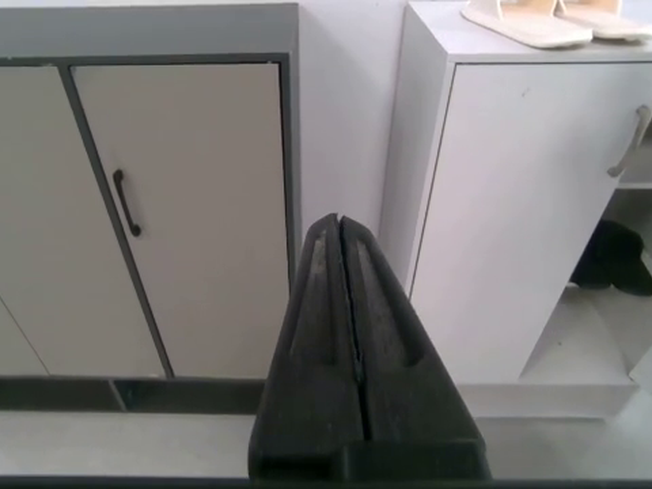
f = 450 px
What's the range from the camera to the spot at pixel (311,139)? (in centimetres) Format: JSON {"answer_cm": 82.4}
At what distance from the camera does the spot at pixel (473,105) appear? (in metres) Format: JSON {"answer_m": 0.511}
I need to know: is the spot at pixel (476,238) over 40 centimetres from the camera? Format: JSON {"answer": true}
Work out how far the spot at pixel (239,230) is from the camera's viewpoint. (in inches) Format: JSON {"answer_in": 24.3}
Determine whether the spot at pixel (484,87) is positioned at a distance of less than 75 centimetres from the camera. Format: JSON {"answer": true}
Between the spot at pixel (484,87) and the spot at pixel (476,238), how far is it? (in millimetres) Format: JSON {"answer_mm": 212}
